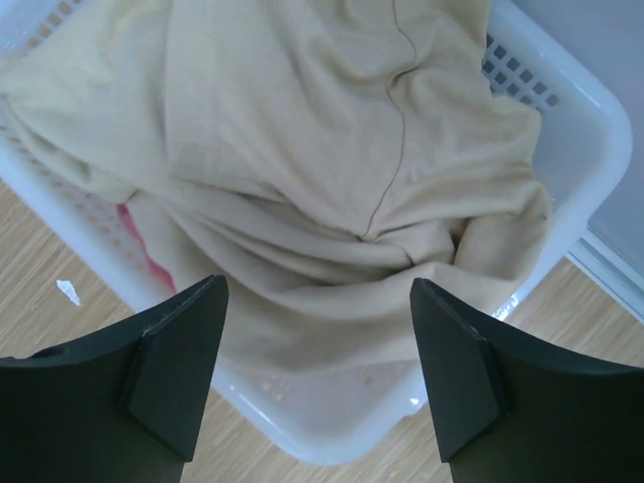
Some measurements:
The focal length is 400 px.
> How far is the white basket near (579, 112) from me, looking through this camera? Report lengths in centimetres.
21.7cm
> How far is the tan shirt near (332, 171) from me, looking through this camera? Report lengths in centimetres.
19.1cm
> How far is the spot at pixel (192, 294) from me, looking through this camera? Report lengths in centimetres.
12.2cm
> How far is the spot at pixel (23, 459) from me, looking through this camera? Report lengths in centimetres.
5.5cm
> How far is the spot at pixel (156, 341) from me, looking through this camera? Report lengths in centimetres.
8.9cm
